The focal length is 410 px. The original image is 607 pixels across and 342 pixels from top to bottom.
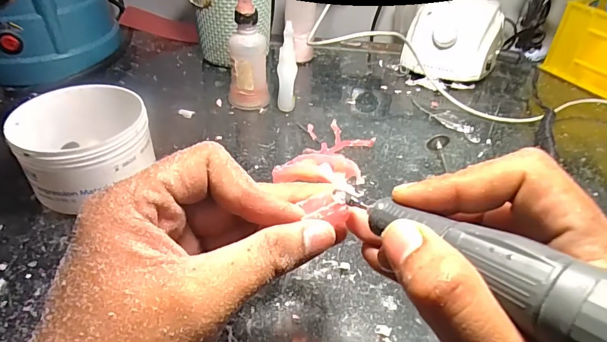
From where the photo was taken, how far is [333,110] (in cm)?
43.8

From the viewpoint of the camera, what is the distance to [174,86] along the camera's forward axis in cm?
46.5

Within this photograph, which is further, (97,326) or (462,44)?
(462,44)

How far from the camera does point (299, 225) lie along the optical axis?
0.177 m

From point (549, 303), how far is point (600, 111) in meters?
0.459

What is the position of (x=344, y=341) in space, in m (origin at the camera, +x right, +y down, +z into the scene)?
(0.024, 0.098, 0.237)

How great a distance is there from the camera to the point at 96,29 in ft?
1.566

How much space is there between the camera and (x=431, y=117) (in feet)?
1.409

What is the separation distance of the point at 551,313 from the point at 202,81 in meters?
0.436

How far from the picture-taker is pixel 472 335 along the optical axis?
114mm

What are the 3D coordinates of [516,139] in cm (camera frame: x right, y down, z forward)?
(21.1, -3.1, 40.7)

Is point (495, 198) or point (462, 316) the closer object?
point (462, 316)

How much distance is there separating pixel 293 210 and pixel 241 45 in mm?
264

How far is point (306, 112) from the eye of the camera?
1.412 ft

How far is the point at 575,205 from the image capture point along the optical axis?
12.8 cm

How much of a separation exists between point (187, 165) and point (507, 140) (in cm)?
34.6

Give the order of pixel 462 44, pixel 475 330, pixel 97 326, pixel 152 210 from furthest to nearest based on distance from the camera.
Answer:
pixel 462 44, pixel 152 210, pixel 97 326, pixel 475 330

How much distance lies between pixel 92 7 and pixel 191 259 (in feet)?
1.400

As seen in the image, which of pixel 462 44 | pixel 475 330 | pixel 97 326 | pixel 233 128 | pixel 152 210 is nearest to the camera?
pixel 475 330

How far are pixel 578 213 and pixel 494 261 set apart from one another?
32mm

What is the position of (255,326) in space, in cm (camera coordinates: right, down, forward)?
(-2.8, 9.1, 24.1)

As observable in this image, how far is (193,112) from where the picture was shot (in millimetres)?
414

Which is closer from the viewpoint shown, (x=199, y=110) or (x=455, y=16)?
(x=199, y=110)
